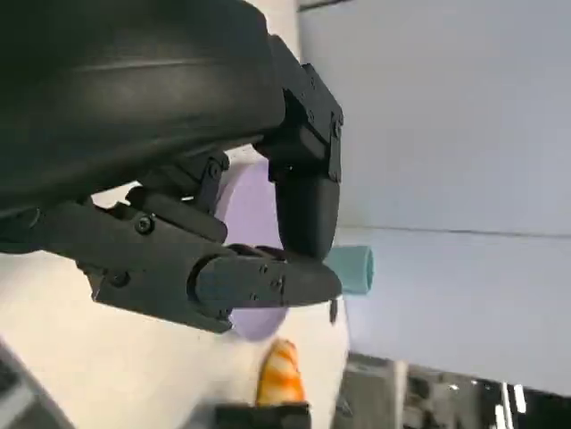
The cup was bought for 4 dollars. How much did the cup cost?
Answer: 4 dollars
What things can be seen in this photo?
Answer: There is a black gripper, a light purple plate, a teal cup and an orange and white item on a pale surface.
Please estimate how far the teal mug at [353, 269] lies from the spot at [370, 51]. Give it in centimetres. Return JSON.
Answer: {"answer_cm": 34.5}
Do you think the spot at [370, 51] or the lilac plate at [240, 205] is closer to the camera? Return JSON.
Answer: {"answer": "lilac plate at [240, 205]"}
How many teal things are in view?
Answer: There is one teal thing in view.
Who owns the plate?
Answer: The photo can't show who owns the plate, so I can't tell.
